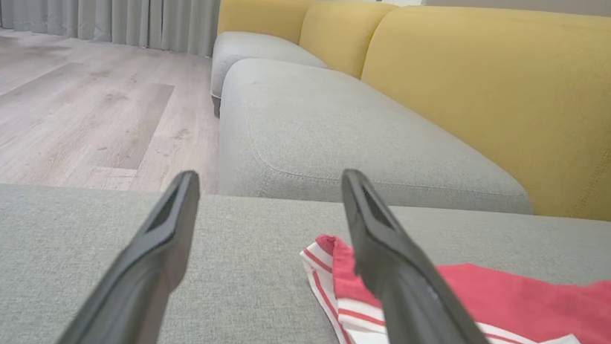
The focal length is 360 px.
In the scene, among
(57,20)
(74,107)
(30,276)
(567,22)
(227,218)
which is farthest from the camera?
(57,20)

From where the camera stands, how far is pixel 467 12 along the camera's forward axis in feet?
3.651

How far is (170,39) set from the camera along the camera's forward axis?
10.656 ft

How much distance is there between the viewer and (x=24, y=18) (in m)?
2.857

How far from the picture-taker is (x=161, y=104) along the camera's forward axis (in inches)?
70.64

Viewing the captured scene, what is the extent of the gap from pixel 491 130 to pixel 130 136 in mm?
1220

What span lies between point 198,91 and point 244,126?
154.0 cm

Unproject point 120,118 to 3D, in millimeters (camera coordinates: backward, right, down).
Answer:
(-1513, -815, -236)

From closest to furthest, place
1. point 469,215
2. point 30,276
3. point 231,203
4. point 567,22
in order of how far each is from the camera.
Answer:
point 30,276 < point 231,203 < point 469,215 < point 567,22

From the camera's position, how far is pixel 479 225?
1.497ft

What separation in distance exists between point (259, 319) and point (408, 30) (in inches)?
51.15

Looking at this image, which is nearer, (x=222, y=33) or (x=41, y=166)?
(x=41, y=166)

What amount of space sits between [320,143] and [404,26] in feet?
3.008

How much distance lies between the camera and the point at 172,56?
303.1cm

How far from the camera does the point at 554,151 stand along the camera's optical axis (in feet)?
2.445

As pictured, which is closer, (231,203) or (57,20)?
(231,203)

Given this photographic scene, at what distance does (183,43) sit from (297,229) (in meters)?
3.404

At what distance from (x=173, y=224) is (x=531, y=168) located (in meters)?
0.860

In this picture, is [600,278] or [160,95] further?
[160,95]

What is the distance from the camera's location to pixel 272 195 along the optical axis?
578 millimetres

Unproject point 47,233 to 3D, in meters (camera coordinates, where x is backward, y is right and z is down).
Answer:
(-0.276, -0.211, 0.051)

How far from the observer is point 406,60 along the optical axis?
1.295m

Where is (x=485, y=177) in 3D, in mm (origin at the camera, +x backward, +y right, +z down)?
(-707, 331, 10)
